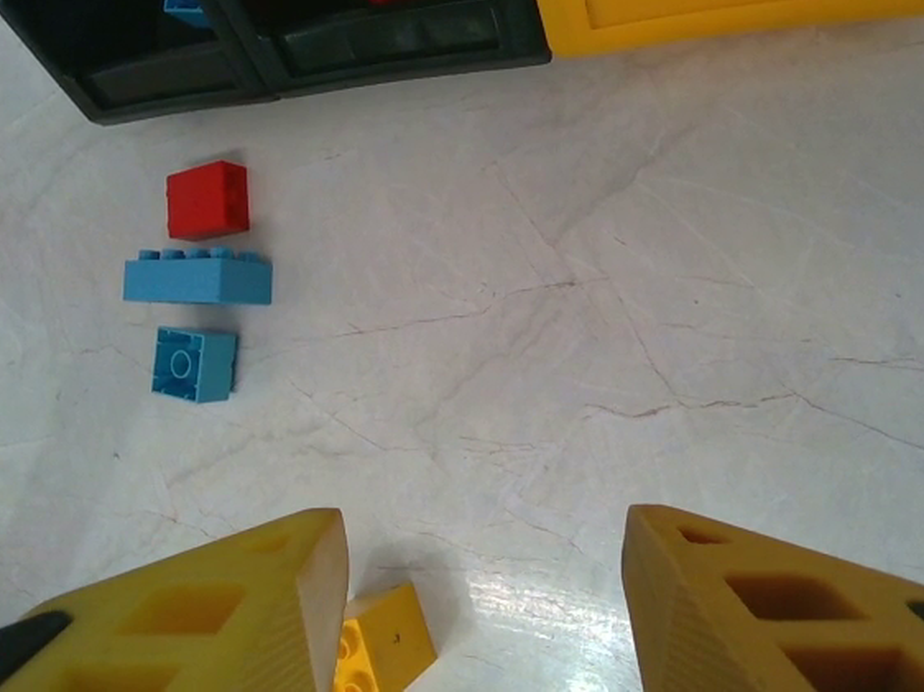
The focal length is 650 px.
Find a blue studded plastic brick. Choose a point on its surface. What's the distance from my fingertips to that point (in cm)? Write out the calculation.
Where the fingertips would meet: at (482, 543), depth ~ 9.3 cm
Blue studded plastic brick: at (219, 276), depth ~ 27.6 cm
Forward = object depth - fingertip depth = 27.6 - 9.3 = 18.3 cm
Right of the fingertips ~ -11.0 cm
Down from the fingertips ~ -4.5 cm
Total distance = sqrt(forward**2 + right**2 + down**2) = sqrt(18.3**2 + (-11.0)**2 + (-4.5)**2) = 21.8 cm
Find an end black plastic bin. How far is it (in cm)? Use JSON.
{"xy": [295, 30], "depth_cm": 24.4}
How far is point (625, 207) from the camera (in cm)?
23.2
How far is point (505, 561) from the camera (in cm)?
24.6
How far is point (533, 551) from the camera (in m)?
0.242
